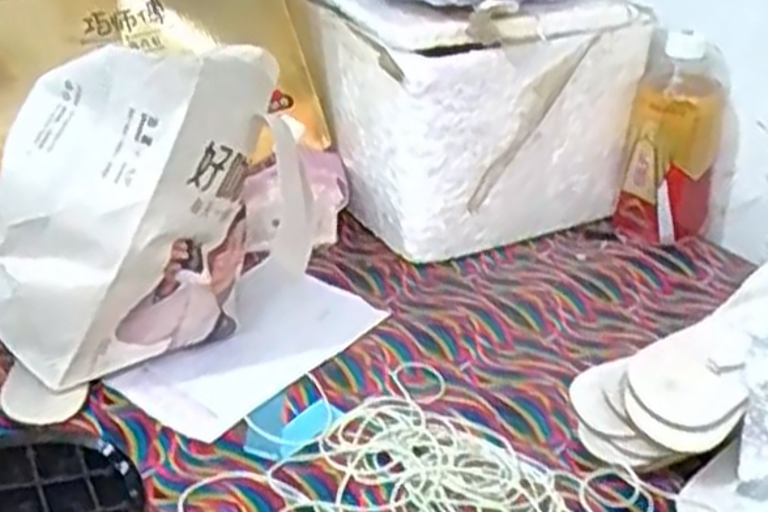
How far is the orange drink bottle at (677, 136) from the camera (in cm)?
83.4
